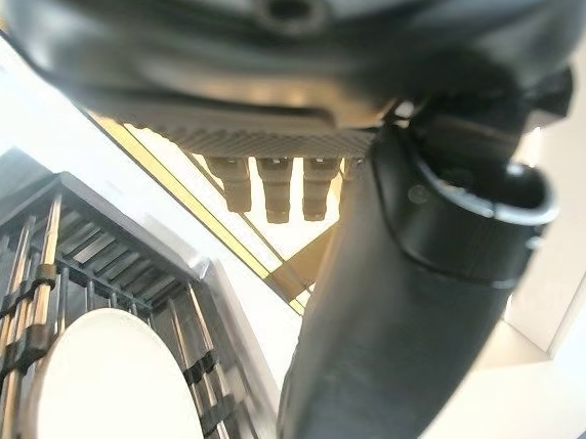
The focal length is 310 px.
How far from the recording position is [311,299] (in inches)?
2.90

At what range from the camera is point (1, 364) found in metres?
0.204

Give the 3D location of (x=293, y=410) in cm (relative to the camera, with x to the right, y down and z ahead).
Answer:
(0.0, 5.1, 8.0)

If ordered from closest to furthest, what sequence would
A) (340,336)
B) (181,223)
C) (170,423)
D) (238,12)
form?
(238,12) < (340,336) < (170,423) < (181,223)

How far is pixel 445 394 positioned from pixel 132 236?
16.41 inches

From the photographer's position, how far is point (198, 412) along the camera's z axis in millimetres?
340

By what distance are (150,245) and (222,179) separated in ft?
1.143

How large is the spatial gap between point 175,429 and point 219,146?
0.301 m

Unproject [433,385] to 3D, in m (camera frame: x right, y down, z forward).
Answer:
(0.028, 0.033, 0.059)

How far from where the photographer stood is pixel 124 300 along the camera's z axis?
0.412m

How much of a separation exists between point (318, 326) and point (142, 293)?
0.434 meters

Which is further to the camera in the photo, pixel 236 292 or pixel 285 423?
pixel 236 292

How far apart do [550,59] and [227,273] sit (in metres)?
0.495

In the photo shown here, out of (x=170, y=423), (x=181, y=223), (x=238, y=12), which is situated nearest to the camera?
(x=238, y=12)

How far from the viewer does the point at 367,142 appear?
6.9 centimetres

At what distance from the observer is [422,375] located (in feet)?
0.192

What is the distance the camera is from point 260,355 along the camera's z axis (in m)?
0.390

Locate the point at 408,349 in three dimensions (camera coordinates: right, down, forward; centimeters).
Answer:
(2.2, 2.5, 5.7)

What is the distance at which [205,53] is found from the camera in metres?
0.047

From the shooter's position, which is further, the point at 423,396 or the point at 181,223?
the point at 181,223

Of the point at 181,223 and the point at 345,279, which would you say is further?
the point at 181,223

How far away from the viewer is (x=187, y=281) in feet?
1.553

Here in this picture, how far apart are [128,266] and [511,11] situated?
46.0 cm
